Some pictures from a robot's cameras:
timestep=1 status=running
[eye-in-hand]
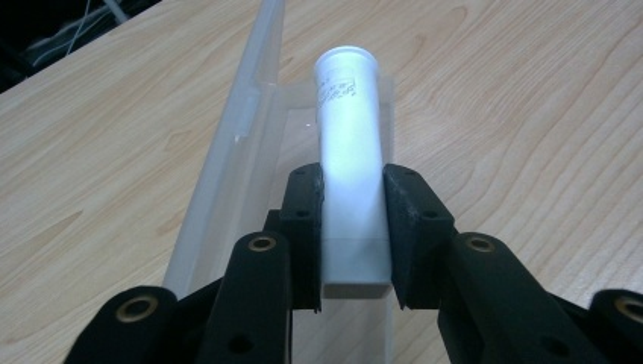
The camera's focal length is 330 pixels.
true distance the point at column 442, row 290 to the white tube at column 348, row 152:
5.0 centimeters
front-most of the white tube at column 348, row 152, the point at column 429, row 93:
the white tube at column 348, row 152
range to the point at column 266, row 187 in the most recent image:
18.6 centimeters
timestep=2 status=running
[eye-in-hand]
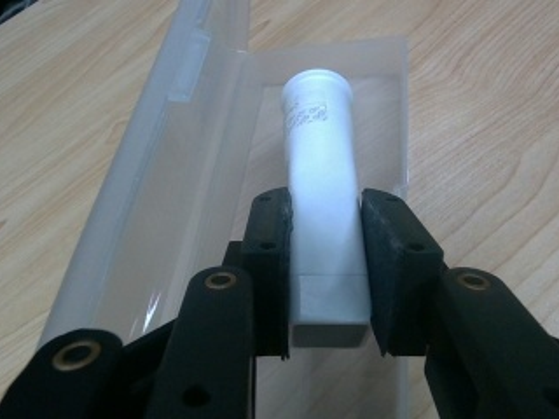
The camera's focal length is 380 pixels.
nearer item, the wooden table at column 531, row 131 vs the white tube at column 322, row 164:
the white tube
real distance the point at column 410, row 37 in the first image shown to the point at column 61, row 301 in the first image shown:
27.1 centimeters
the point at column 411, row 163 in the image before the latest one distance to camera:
18.0 centimeters
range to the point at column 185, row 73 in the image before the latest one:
26.1 centimeters
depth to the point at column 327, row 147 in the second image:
11.4 centimeters
